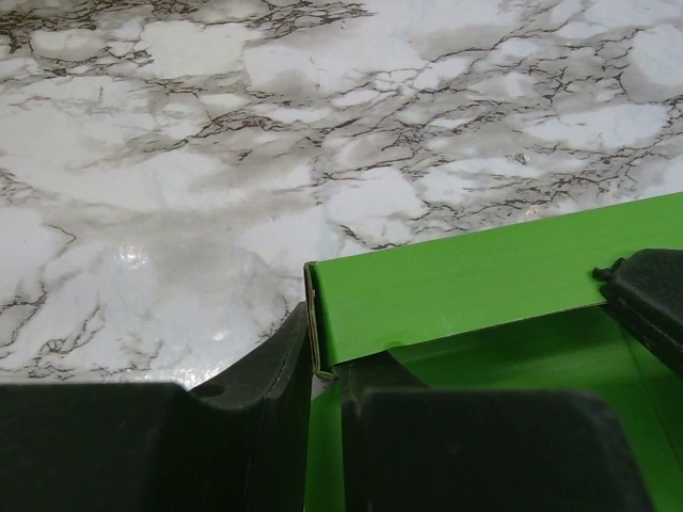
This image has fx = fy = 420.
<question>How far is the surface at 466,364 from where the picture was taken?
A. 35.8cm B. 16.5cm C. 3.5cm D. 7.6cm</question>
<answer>B</answer>
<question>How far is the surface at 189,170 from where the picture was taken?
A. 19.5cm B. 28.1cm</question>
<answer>A</answer>
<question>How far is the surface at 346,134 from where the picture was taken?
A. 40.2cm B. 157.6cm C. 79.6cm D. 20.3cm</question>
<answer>D</answer>
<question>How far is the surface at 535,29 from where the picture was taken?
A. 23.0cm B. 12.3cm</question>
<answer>A</answer>
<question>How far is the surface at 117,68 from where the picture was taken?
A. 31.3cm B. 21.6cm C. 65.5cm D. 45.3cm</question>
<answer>B</answer>
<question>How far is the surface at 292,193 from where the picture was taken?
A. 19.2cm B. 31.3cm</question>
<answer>A</answer>
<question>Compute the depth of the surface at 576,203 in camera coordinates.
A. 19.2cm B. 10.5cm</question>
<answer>A</answer>
